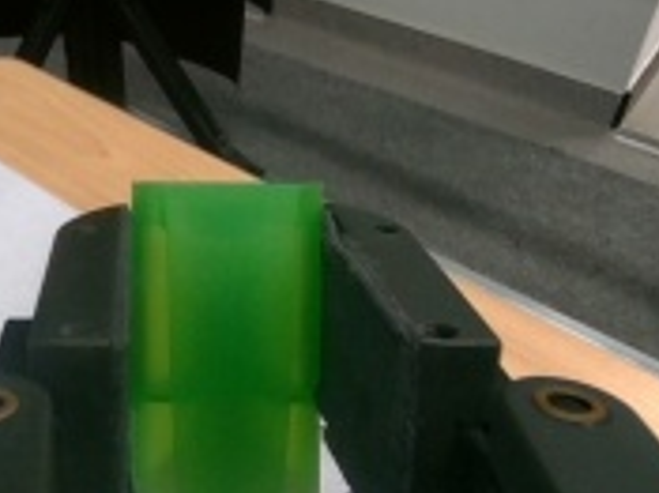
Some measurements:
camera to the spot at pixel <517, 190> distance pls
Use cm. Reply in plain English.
Seen from the camera, the spot at pixel <517, 190> lies at a depth of 152.5 centimetres.
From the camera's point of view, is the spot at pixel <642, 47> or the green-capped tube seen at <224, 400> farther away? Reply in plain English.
Of the green-capped tube seen at <224, 400> and the spot at pixel <642, 47>, the one sitting further away is the spot at pixel <642, 47>.
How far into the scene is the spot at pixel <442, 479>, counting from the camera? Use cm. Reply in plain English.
The spot at pixel <442, 479> is at a depth of 7.8 centimetres.
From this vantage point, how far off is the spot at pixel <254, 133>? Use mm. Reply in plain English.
Measured from the camera, the spot at pixel <254, 133> is 1582 millimetres away.
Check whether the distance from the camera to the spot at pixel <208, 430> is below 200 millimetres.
Yep.
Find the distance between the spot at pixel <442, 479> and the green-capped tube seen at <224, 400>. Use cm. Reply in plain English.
The direct distance between the spot at pixel <442, 479> and the green-capped tube seen at <224, 400> works out to 2.6 centimetres.
